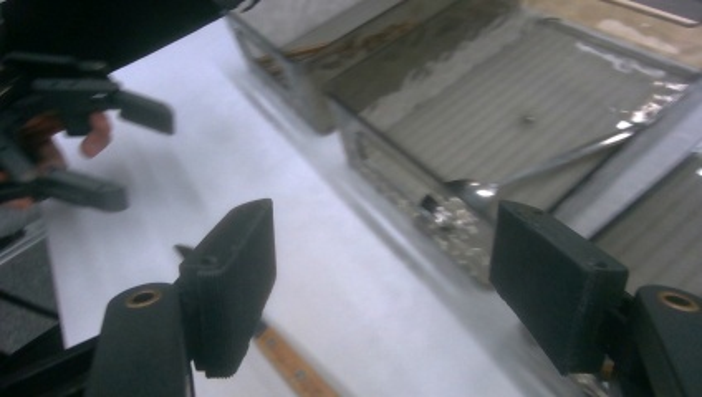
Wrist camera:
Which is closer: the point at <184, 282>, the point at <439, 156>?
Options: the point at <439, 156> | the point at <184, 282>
the point at <184, 282>
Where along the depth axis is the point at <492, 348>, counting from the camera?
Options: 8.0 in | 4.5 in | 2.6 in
8.0 in
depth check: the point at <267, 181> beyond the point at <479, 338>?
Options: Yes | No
Yes
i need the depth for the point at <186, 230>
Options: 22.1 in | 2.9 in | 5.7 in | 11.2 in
11.2 in
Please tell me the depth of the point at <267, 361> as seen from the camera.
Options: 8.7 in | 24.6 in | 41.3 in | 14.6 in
8.7 in
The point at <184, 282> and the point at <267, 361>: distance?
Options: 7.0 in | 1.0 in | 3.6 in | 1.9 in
7.0 in
